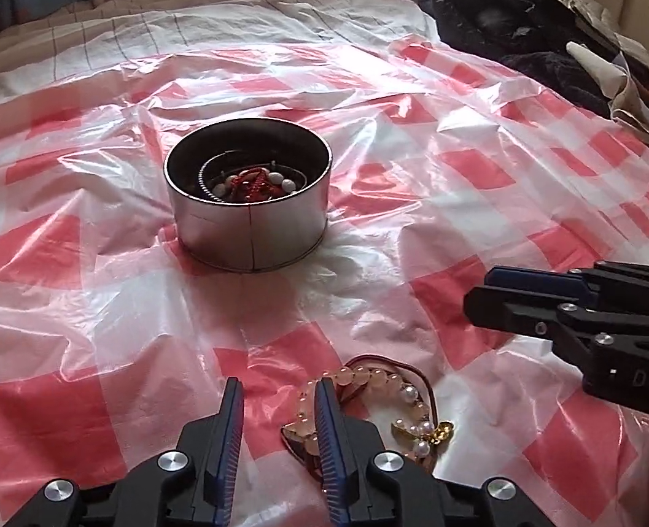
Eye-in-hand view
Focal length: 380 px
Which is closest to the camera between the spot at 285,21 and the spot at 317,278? The spot at 317,278.
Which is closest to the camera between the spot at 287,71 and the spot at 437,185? The spot at 437,185.
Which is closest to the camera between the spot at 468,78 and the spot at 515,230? The spot at 515,230.
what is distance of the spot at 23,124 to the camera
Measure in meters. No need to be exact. 0.28 metres.
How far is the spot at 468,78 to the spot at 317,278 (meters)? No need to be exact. 0.47 metres.
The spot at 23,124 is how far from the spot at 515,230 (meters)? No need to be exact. 0.46 metres.
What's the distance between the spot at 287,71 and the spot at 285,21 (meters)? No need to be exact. 0.30 metres.
